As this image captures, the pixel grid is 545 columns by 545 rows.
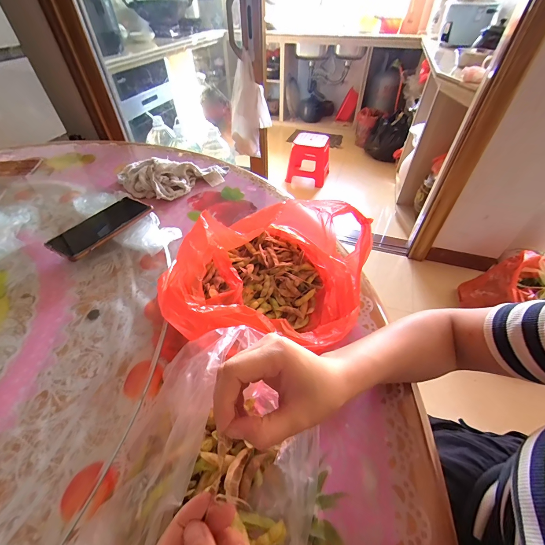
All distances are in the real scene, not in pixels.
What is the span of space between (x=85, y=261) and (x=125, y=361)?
0.702ft

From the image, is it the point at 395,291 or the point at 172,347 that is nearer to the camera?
the point at 172,347

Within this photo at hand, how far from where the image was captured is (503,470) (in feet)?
0.990

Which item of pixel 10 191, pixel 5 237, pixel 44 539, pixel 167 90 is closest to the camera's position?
pixel 44 539

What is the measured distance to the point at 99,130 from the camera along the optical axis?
1.457 meters

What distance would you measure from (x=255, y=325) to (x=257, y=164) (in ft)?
4.177

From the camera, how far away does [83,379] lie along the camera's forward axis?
323mm

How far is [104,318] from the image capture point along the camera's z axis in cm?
37.7

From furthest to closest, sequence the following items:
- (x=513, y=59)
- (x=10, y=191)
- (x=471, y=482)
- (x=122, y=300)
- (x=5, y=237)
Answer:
(x=513, y=59)
(x=10, y=191)
(x=5, y=237)
(x=122, y=300)
(x=471, y=482)

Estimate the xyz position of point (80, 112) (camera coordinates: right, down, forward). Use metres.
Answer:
(-0.965, -0.802, 1.367)

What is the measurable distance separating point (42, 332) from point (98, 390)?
0.126m

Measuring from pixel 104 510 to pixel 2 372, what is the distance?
22.5 centimetres

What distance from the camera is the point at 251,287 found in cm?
39.2

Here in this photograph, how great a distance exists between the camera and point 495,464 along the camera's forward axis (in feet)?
1.014

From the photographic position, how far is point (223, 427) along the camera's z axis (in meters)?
0.190

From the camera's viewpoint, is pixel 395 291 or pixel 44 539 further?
pixel 395 291

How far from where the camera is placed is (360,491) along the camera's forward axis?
0.843 feet

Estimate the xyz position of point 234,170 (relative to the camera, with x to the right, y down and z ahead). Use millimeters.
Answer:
(-95, -256, 682)

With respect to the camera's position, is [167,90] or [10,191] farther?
[167,90]

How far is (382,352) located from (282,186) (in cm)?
191.3

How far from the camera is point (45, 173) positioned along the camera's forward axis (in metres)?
0.676

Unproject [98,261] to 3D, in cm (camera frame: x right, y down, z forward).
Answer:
(-28.7, -1.8, 44.9)

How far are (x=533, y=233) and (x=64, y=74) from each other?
2.360 m
